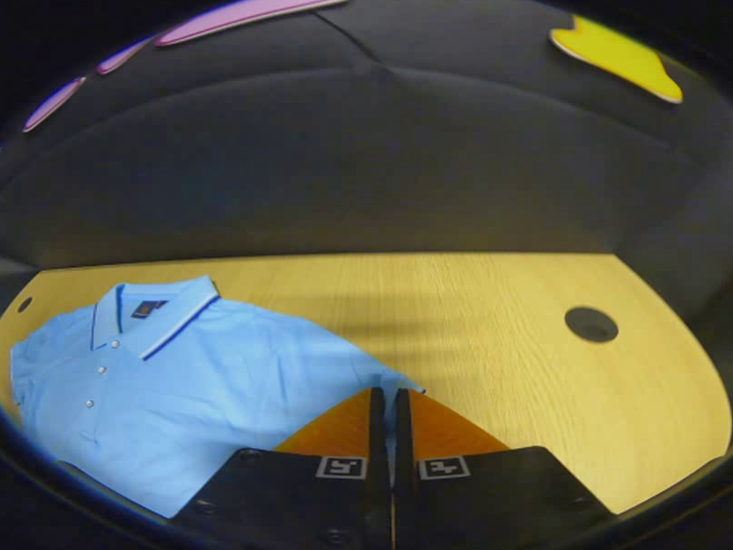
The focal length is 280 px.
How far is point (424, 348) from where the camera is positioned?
0.187 metres

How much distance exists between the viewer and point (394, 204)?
0.845 feet

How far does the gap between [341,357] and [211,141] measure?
229 mm

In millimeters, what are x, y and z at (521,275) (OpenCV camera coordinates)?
(160, -1, 253)

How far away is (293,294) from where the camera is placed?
0.249 m

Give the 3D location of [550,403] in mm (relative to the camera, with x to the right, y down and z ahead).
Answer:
(121, 95, 131)

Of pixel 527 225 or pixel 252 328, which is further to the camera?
pixel 527 225

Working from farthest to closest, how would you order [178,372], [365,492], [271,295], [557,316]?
[271,295] → [557,316] → [178,372] → [365,492]

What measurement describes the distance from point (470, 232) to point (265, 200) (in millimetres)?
216

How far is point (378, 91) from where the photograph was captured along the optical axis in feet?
0.512

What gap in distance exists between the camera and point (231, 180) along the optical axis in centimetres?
22.0

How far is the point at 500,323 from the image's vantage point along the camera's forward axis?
0.657 ft

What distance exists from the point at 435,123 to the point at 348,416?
22.9 cm

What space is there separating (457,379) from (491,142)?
0.216 meters

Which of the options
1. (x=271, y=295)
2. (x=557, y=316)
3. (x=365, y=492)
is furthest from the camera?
(x=271, y=295)

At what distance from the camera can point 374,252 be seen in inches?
12.19

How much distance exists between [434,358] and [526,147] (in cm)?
22.0

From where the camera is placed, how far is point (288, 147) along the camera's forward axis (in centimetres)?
19.9

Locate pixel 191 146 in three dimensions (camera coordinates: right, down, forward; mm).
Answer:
(-160, -135, 176)

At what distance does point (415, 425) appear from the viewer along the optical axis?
0.096 m

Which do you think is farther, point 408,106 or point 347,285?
point 347,285

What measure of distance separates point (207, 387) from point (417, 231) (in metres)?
0.255
